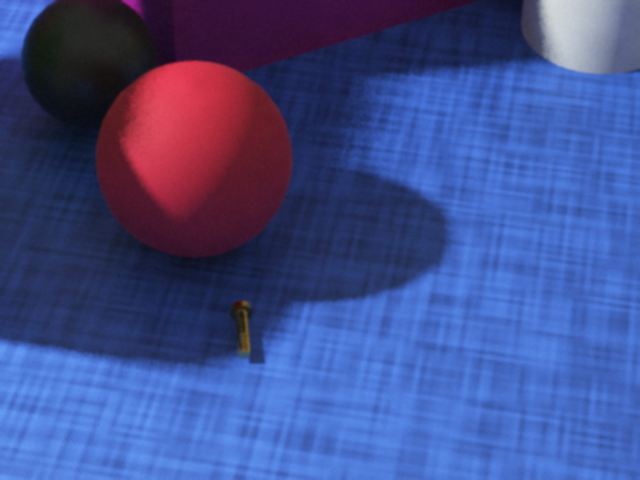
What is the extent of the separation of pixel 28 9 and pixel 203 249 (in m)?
0.18

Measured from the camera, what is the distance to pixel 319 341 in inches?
21.12

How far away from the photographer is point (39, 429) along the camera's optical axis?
508 mm

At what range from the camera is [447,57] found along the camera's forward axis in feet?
2.13

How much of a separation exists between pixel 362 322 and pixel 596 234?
0.10 meters

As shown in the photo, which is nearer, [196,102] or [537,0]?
[196,102]

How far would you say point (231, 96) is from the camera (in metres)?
0.53

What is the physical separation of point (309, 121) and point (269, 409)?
14.5 centimetres

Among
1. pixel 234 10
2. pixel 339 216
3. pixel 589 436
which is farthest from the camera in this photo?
pixel 234 10

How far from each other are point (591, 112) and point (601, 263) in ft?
0.27

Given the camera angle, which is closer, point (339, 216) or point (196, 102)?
point (196, 102)

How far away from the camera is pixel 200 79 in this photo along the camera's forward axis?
53.0 cm

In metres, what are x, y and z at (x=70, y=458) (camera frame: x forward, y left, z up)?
(0.500, 0.077, -0.068)

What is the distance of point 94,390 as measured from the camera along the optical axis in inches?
20.46

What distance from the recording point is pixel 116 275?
21.95 inches

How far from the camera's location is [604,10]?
0.62m

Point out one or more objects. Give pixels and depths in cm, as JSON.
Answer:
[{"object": "ball", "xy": [194, 159], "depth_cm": 51.8}]

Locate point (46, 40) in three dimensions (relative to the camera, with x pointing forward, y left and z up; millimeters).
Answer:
(582, 99, 72)
